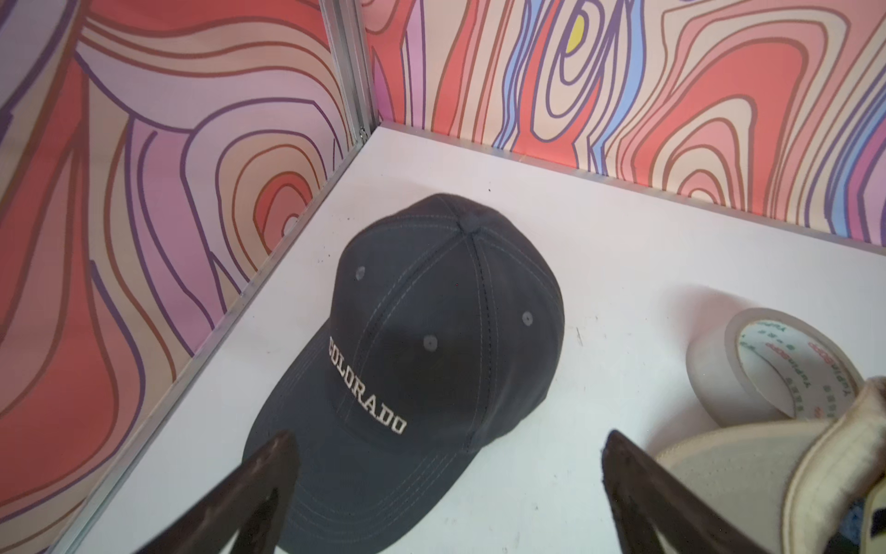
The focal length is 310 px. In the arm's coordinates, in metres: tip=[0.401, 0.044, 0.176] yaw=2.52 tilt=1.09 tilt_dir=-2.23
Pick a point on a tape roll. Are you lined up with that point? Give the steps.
Tape roll: pixel (767, 370)
Going straight down, the gripper lands at: (432, 481)
Gap right in the picture: about 0.301 m
Gap up in the picture: about 0.078 m
Picture right, in the arm's axes = (cos(yaw), sin(yaw)) = (cos(2.52), sin(2.52)) = (-0.813, 0.582)
Picture up, in the arm's axes = (-sin(yaw), cos(yaw)) = (-0.582, -0.813)
Move = gap right * picture right + gap up * picture up = 0.301 * (-0.813, 0.582) + 0.078 * (-0.582, -0.813) = (-0.290, 0.112) m
Target = tip + move = (0.401, 0.044) + (-0.290, 0.112) = (0.111, 0.156) m
Distance to move = sqrt((-0.290)^2 + 0.112^2) = 0.311 m
Lined up (within 0.02 m)? 0.311 >= 0.02, so no
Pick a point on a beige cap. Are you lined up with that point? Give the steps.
Beige cap: pixel (780, 476)
Going straight down, the gripper lands at: (432, 481)
Gap right in the picture: about 0.218 m
Gap up in the picture: about -0.001 m
Picture right, in the arm's axes = (cos(yaw), sin(yaw)) = (cos(2.52), sin(2.52)) = (-0.813, 0.582)
Picture up, in the arm's axes = (-sin(yaw), cos(yaw)) = (-0.582, -0.813)
Move = gap right * picture right + gap up * picture up = 0.218 * (-0.813, 0.582) + (-0.001) * (-0.582, -0.813) = (-0.177, 0.128) m
Target = tip + move = (0.401, 0.044) + (-0.177, 0.128) = (0.224, 0.172) m
Distance to move = sqrt((-0.177)^2 + 0.128^2) = 0.218 m
Lined up (within 0.02 m)? 0.218 >= 0.02, so no
